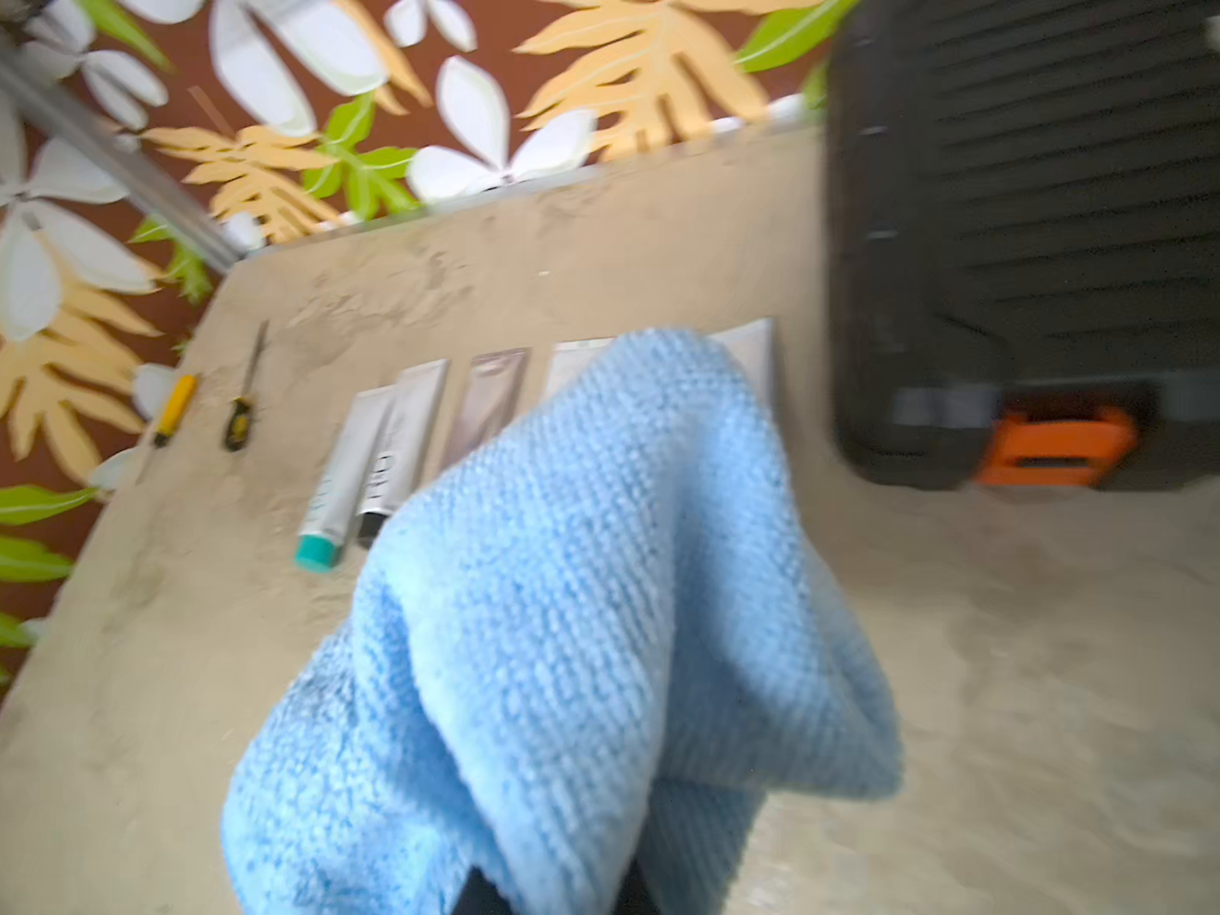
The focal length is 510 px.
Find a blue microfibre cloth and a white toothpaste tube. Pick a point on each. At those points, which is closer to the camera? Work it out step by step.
Blue microfibre cloth: pixel (599, 662), depth ≈ 6.3 cm
White toothpaste tube: pixel (330, 512), depth ≈ 41.0 cm
Compare the depths: 6.3 < 41.0
Closer: blue microfibre cloth
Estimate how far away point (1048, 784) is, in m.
0.200
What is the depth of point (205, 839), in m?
0.361
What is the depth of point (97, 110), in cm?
59.5
